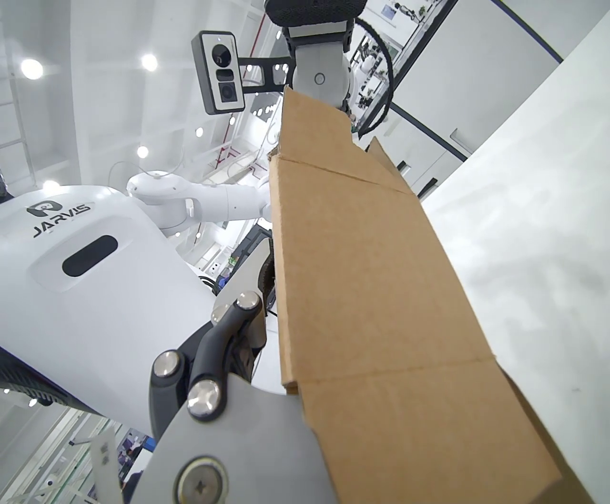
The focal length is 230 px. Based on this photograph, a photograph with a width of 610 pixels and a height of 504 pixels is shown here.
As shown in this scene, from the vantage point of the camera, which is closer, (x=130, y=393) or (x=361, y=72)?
(x=130, y=393)

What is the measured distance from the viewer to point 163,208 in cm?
48.1

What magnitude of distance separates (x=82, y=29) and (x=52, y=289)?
476.4 centimetres

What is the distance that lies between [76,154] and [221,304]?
5.024 meters

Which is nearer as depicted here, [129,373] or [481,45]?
[129,373]

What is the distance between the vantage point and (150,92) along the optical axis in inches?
164.83

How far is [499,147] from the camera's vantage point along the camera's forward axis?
16.64 inches

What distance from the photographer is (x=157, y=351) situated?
287 mm

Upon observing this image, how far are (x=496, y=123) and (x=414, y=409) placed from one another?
97.8 cm

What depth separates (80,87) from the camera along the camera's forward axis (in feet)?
10.354

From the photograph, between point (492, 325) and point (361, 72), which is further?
point (361, 72)

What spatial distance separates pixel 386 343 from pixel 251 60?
29.1cm

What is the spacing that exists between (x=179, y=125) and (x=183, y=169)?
112.1 centimetres

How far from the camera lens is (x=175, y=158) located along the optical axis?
5504mm

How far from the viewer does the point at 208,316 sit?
351 mm

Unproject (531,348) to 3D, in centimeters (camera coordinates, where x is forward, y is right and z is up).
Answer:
(21.6, 24.8, -10.6)

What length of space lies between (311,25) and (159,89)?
568.3 cm

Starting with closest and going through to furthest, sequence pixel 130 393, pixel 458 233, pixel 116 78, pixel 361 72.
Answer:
pixel 130 393
pixel 458 233
pixel 361 72
pixel 116 78

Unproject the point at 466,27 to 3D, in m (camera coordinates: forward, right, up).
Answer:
(0.567, 0.486, 0.608)

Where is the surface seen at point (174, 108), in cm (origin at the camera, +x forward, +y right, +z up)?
(481.3, -254.4, 294.7)

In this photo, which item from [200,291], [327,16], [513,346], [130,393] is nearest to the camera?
[327,16]

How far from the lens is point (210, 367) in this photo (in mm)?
64

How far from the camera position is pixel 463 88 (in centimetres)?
65.2
